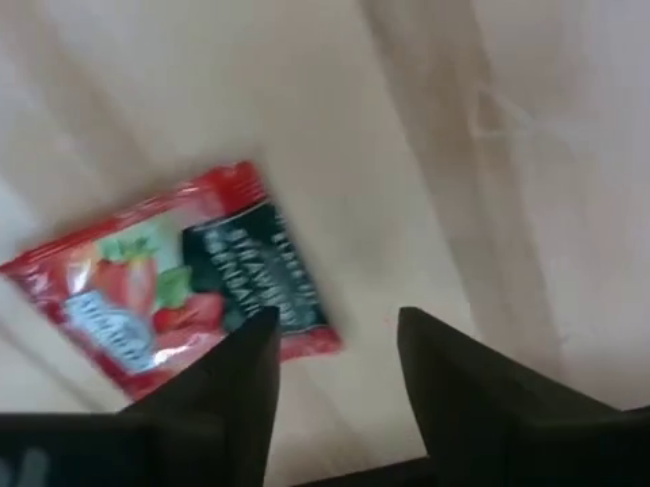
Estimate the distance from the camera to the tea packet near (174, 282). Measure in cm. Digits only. 11.8
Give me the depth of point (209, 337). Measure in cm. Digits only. 13.0
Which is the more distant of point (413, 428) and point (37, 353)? point (413, 428)
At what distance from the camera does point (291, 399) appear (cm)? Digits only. 14.8
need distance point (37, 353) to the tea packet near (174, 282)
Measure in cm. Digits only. 5.9
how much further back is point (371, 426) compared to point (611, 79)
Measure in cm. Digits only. 6.6
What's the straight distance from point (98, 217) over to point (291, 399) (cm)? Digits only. 8.6
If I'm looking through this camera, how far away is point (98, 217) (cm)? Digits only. 10.6
